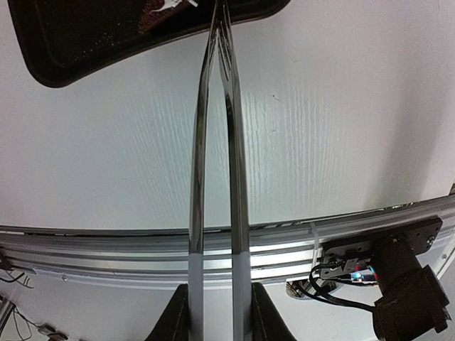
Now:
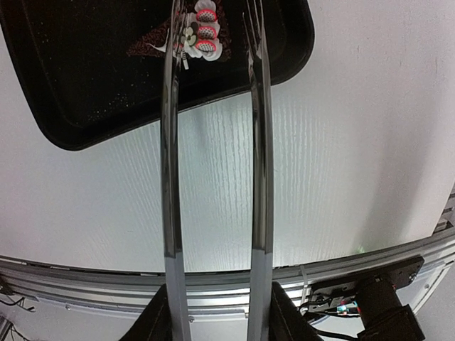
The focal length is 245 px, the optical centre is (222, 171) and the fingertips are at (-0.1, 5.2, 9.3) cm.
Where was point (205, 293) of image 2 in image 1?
[220, 252]
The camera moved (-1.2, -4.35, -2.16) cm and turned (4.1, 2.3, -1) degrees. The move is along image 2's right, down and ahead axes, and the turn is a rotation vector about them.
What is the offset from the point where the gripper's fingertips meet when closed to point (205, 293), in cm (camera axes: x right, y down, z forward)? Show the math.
In image 1: (220, 252)
Lens distortion: too large to triangulate
Estimated depth ≈ 30.3 cm
Right of the camera ≈ -2.3 cm
Down from the camera ≈ 16.6 cm
From the fingertips = (right, down, depth) - fingertips = (-2.3, 16.6, 30.3) - (-0.1, 5.2, 9.3) = (-2.2, 11.4, 21.0) cm
Between the fingers? no
